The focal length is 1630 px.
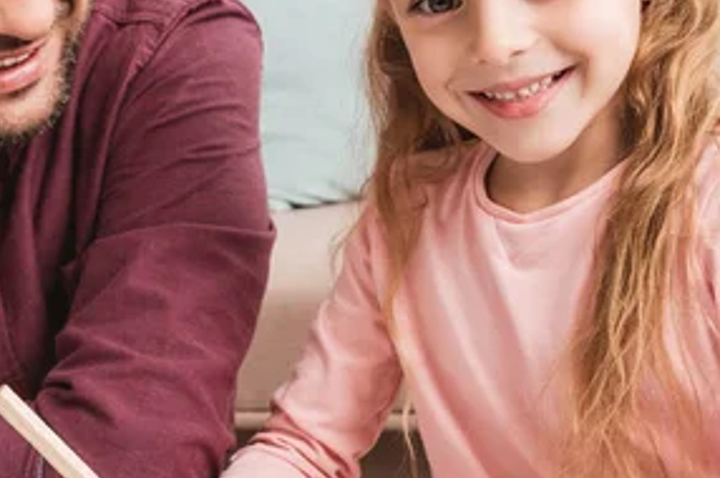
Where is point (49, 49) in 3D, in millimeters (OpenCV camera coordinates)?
(-228, -140, 1187)

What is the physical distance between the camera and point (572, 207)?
99 centimetres

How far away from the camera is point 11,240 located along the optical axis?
47.8 inches

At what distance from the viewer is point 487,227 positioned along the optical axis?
1.02 metres

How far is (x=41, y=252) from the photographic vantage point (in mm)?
1224

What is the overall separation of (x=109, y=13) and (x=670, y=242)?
0.56 metres

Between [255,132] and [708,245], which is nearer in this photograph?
[708,245]

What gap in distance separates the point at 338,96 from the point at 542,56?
140 centimetres

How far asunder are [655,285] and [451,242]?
167 mm

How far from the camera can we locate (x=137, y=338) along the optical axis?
1094mm

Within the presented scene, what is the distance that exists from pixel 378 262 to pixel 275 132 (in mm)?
1271

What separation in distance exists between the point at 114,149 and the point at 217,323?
18 cm

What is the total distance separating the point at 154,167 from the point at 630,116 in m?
0.37

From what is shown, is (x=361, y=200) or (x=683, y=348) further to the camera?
(x=361, y=200)

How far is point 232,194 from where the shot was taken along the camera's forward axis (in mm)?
1190

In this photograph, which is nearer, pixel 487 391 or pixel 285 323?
pixel 487 391

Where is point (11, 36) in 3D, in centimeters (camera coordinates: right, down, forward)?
(-25, -14, 115)

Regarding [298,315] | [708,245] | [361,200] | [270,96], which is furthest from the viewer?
[270,96]

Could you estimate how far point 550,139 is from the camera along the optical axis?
3.12 ft

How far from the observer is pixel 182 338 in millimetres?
1103

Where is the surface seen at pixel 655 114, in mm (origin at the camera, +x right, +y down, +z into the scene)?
(175, -74, 976)

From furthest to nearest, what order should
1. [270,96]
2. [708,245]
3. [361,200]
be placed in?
[270,96]
[361,200]
[708,245]

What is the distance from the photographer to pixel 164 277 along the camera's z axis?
1122mm
